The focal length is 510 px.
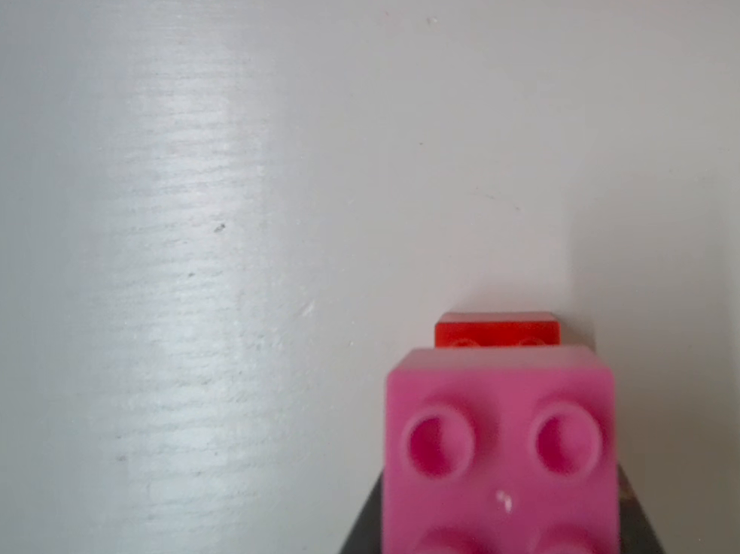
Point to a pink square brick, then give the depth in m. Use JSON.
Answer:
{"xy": [501, 549], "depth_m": 0.071}

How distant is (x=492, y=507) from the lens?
71 millimetres

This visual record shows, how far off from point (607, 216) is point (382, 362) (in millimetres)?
74

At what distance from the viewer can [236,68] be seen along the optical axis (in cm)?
15.0

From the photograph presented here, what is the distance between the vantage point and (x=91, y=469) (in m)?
0.162

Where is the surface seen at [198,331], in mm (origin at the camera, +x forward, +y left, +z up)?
(155, 43, -13)

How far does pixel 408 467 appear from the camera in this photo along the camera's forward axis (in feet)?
0.234

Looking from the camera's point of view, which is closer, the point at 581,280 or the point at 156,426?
the point at 581,280

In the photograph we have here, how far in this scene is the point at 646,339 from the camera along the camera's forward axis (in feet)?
0.430

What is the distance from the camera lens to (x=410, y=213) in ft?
0.467

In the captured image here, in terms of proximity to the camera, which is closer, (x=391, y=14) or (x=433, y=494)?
(x=433, y=494)

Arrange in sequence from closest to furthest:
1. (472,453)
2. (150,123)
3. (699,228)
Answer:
1. (472,453)
2. (699,228)
3. (150,123)

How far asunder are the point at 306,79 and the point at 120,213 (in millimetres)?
61

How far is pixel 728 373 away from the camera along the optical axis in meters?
0.127

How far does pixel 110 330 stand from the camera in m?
0.160

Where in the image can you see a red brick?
(497, 331)

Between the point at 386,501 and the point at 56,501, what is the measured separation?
0.123 metres

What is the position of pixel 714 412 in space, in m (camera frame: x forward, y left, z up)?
(0.128, -0.096, -0.036)
